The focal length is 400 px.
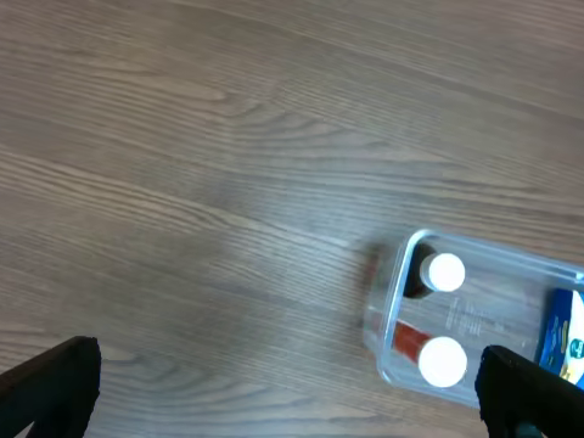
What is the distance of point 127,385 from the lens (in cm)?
38.2

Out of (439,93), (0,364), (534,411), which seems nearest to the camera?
(534,411)

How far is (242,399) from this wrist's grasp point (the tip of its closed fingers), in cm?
33.6

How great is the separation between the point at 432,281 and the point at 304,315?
148mm

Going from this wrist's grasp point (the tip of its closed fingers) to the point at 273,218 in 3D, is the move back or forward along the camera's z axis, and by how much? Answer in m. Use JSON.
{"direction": "forward", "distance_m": 0.319}

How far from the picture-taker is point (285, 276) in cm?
41.0

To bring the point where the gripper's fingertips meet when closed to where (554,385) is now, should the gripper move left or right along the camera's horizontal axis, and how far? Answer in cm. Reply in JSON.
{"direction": "right", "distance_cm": 5.0}

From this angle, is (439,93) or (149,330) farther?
(439,93)

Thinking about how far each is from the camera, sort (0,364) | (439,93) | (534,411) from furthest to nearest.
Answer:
1. (439,93)
2. (0,364)
3. (534,411)

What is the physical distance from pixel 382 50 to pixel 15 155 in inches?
15.97

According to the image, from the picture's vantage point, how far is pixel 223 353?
1.298 ft

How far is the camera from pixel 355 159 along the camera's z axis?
16.97 inches

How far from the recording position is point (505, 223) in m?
0.444

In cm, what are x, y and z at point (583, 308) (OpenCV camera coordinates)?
(29.7, 9.1, 40.2)

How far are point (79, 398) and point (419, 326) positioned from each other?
389 mm

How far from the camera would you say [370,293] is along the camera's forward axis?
1.374 feet

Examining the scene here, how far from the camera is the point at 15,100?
39.7 cm

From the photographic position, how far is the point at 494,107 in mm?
457

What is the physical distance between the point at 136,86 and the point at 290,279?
0.258 m

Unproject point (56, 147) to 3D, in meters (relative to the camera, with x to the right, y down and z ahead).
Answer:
(-0.240, -0.072, 0.397)

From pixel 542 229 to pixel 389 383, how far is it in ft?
0.805

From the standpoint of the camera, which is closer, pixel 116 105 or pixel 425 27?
pixel 116 105

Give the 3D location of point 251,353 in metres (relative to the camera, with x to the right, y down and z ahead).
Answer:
(-0.042, 0.136, 0.399)

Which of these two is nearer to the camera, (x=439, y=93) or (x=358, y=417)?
(x=358, y=417)

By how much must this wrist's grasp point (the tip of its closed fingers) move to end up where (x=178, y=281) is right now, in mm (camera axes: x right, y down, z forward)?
(-113, 29, 303)

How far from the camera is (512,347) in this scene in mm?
431

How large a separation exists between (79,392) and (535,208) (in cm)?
49.0
